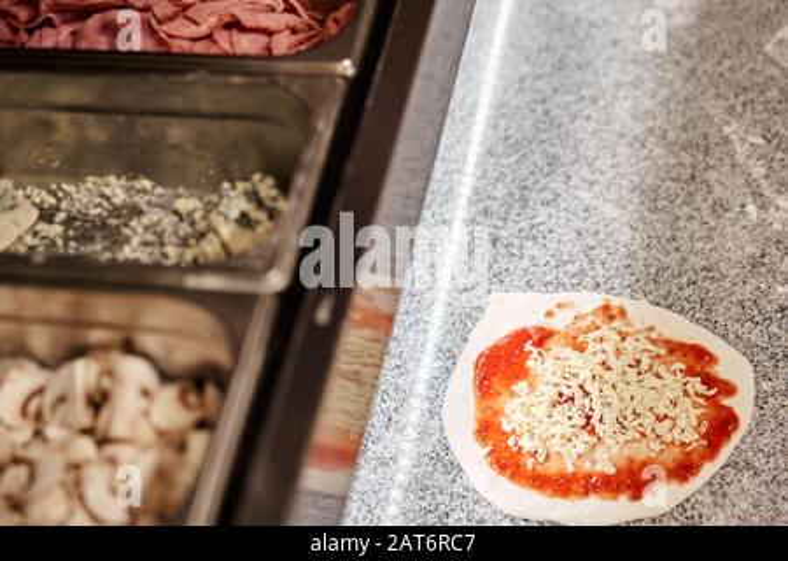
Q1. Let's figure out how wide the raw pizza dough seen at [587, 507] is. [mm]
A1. 260 mm.

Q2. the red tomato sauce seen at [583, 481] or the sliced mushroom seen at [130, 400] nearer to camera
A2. The sliced mushroom.

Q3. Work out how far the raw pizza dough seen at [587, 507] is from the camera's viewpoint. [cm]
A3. 95.5 cm.

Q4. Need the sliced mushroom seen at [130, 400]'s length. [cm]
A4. 5.9 cm.

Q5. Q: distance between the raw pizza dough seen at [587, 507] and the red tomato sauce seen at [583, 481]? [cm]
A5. 2.2 cm.

